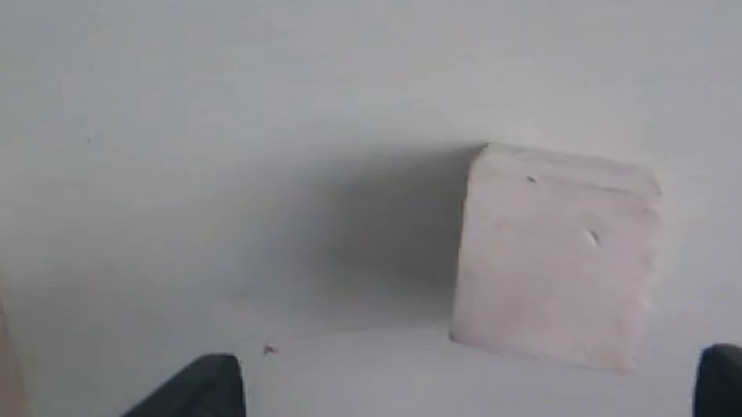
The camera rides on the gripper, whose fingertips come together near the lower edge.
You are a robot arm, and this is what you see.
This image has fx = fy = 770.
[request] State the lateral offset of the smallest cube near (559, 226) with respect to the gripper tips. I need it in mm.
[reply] right by 19 mm
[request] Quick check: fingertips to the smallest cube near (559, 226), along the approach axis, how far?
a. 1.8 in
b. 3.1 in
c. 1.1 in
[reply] a
